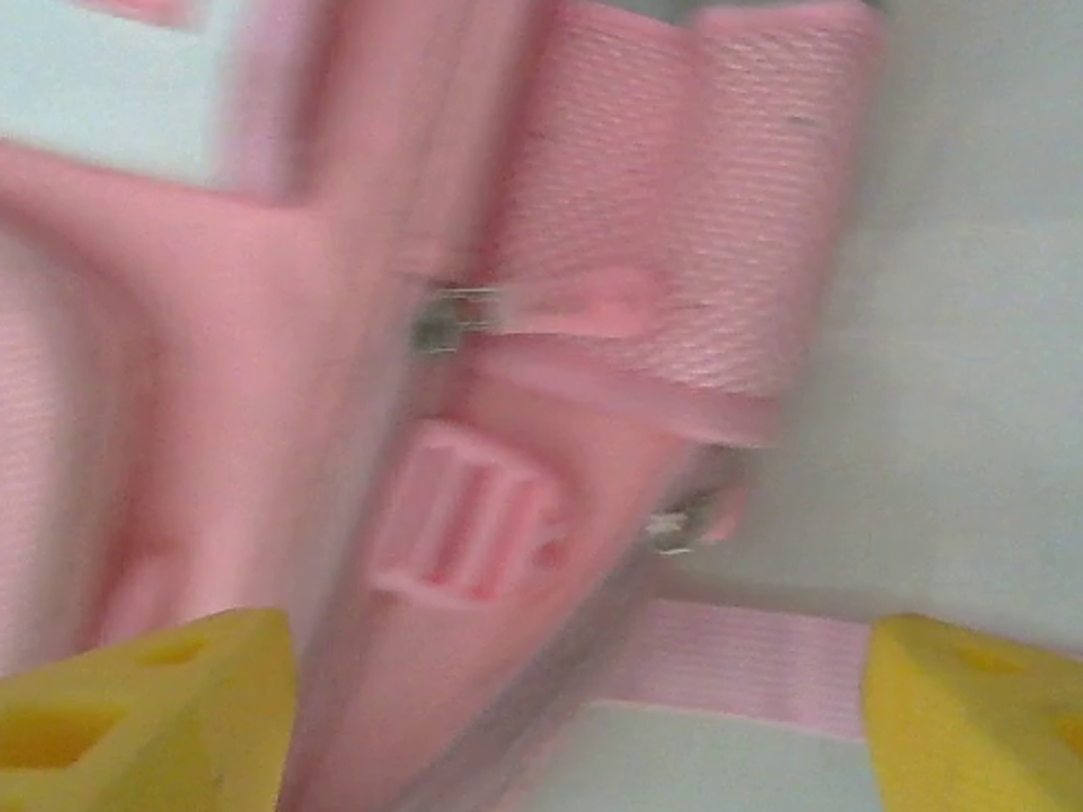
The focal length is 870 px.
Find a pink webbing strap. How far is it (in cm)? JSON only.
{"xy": [726, 663], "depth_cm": 19.9}
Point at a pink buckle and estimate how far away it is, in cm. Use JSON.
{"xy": [464, 517], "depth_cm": 16.0}
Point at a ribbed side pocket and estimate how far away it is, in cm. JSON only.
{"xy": [693, 212], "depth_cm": 15.2}
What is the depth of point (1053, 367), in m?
0.189
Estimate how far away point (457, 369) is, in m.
0.164
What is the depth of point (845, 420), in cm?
19.9
